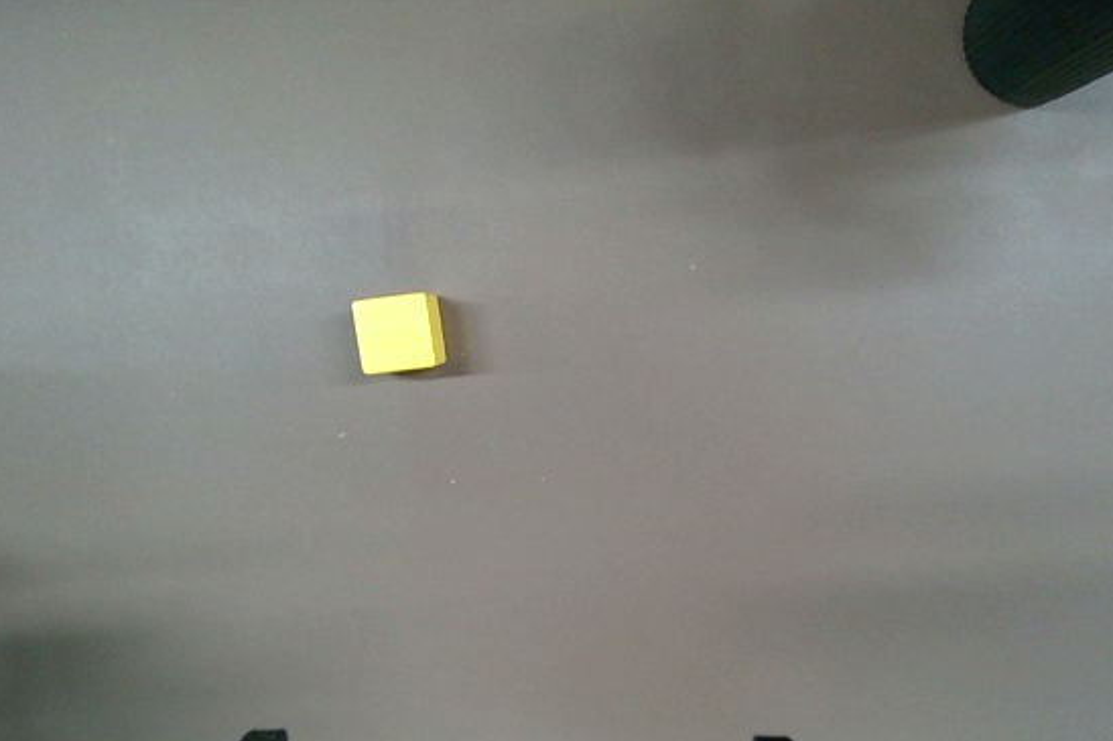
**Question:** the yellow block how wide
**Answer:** about 2.3 inches

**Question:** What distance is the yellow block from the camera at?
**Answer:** about 20.7 inches

